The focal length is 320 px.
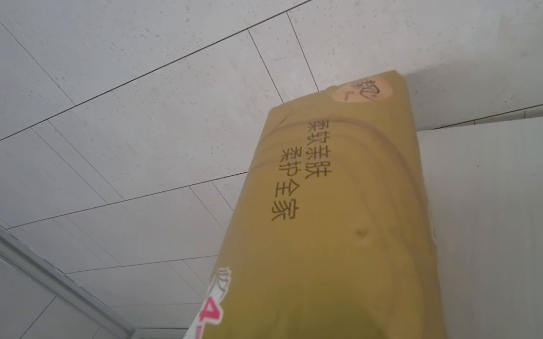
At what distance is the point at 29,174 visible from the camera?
0.54 meters

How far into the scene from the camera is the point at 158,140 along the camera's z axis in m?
0.40

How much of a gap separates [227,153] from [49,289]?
2.014 ft

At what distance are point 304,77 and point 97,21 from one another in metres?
0.20

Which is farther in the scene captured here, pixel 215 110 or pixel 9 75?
pixel 9 75

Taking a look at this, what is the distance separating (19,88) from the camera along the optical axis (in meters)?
0.42

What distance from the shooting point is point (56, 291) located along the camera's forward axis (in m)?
0.75

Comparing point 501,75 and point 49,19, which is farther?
point 49,19

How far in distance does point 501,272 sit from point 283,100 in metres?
0.22

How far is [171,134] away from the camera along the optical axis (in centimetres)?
38.5

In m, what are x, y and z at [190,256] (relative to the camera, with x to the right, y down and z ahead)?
(-0.129, 0.136, 0.551)

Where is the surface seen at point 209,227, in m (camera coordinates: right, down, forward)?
(-0.087, 0.080, 0.482)

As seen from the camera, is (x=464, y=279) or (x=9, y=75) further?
(x=9, y=75)

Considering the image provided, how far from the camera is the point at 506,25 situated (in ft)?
0.66

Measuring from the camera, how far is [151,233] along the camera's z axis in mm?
542

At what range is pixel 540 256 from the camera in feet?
0.42
